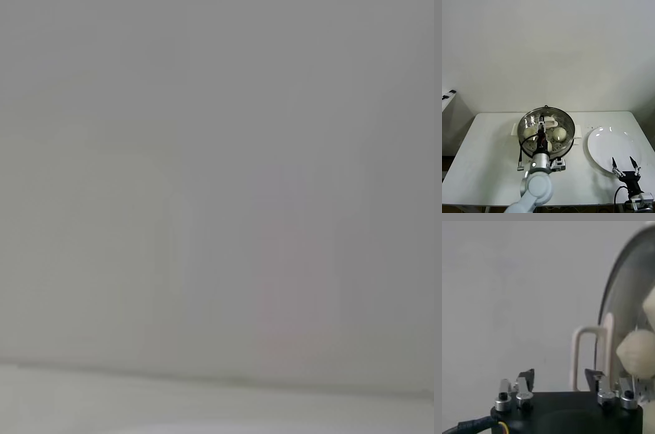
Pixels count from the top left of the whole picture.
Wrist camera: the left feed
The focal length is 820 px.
Let me know the depth of the surface at (255, 347). (Unit: inches) Round it. Tell me briefly. Answer: From the lens, the surface at (255, 347) is about 25 in away.
Distance from camera to the surface at (295, 71): does it exceed 60 in? Answer: No
Say the depth of the surface at (150, 158). (Unit: inches) Round it. Tell me briefly. Answer: Seen from the camera, the surface at (150, 158) lies at a depth of 25 in.
Tell me how far into the scene the surface at (345, 56) sits, measured from the camera. (Unit: inches) Round it. Tell me briefly. Answer: The surface at (345, 56) sits 24 in from the camera.
For this image, determine the depth of the surface at (183, 308). (Unit: inches) Round it. Tell me briefly. Answer: The depth of the surface at (183, 308) is 25 in.
what depth is the surface at (285, 116) at
(Unit: inches) Round it. Tell me briefly. Answer: The depth of the surface at (285, 116) is 24 in.
What distance separates the surface at (285, 116) from the surface at (183, 308)? (Unit: inches) Round it. Tell me briefly. Answer: The estimated distance from the surface at (183, 308) to the surface at (285, 116) is 7 in.
the surface at (150, 125) further than 50 in from cam Answer: No
